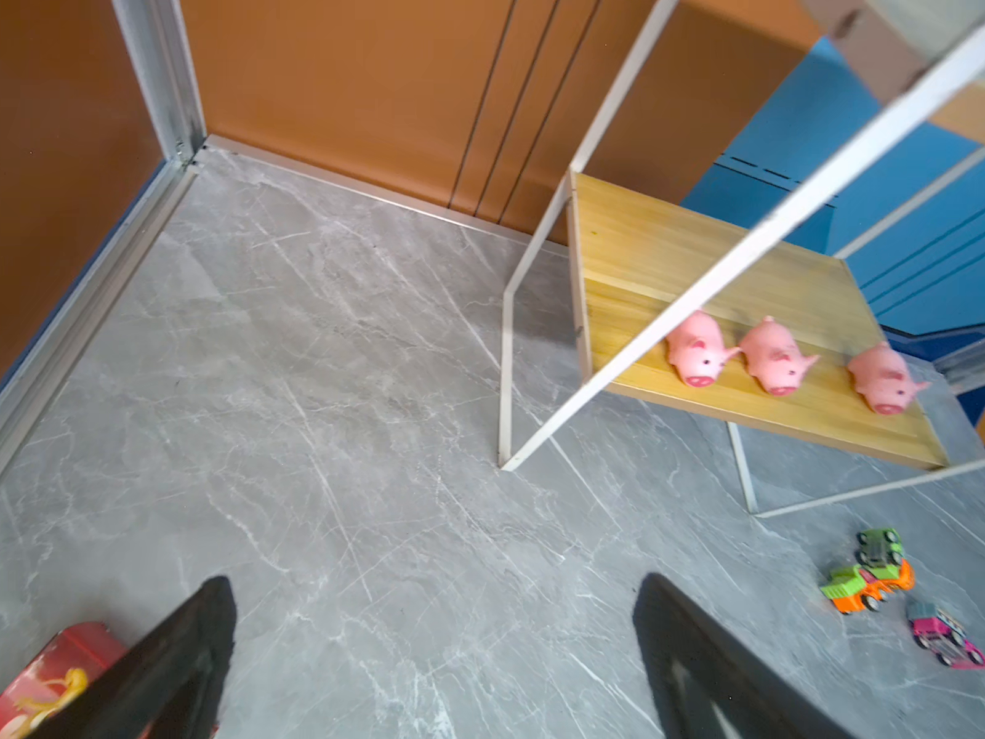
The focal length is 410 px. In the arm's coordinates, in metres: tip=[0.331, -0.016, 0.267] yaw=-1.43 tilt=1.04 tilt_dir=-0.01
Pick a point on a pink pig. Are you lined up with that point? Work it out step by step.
Pink pig: at (878, 367)
Spot straight below the gripper: (349, 628)
Error right in the picture ≈ 0.353 m
Error up in the picture ≈ 0.147 m
Picture right, in the arm's axes = (cos(yaw), sin(yaw)) = (cos(-1.43), sin(-1.43)) = (0.140, -0.990)
Picture up, in the arm's axes = (-sin(yaw), cos(yaw)) = (0.990, 0.140)
Move = error right × picture right + error up × picture up = 0.353 × (0.140, -0.990) + 0.147 × (0.990, 0.140) = (0.195, -0.329) m
Goal = tip + move = (0.331, -0.016) + (0.195, -0.329) = (0.526, -0.345) m
Distance to move = √(0.195² + (-0.329)²) = 0.382 m
Lined up (within 0.02 m)? 0.382 ≥ 0.02, so no
